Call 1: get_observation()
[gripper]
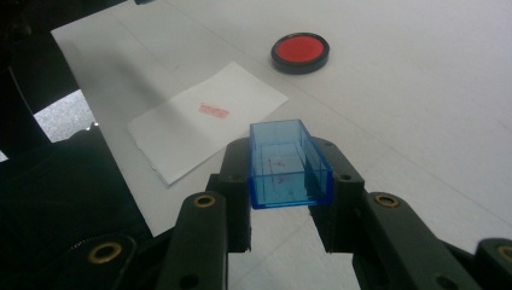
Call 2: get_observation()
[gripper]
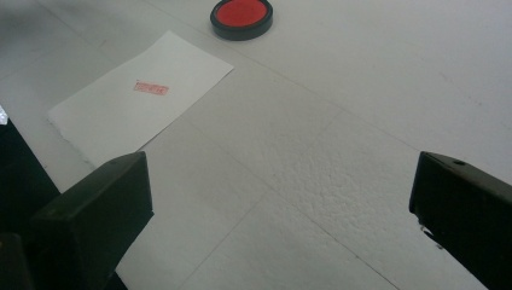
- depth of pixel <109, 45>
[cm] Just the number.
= 29.4
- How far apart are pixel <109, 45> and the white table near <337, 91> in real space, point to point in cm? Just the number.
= 25.4
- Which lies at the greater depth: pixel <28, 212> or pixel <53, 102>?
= pixel <53, 102>
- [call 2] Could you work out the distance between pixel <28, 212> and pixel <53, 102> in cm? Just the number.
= 11.3
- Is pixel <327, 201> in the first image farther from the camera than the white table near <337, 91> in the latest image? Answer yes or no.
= No.
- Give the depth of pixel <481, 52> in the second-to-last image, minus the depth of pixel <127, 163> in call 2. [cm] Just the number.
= 20.3
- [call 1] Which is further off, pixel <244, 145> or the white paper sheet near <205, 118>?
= white paper sheet near <205, 118>
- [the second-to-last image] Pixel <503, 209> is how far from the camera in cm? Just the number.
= 18.2
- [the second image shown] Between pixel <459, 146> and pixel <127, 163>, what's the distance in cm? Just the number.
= 21.9
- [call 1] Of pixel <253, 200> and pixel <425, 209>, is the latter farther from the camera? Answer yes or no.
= Yes.
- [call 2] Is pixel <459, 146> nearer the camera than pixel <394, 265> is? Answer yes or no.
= No.
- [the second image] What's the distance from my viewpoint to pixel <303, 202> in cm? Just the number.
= 17.9
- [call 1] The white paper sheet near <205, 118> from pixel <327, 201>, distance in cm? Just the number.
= 22.1
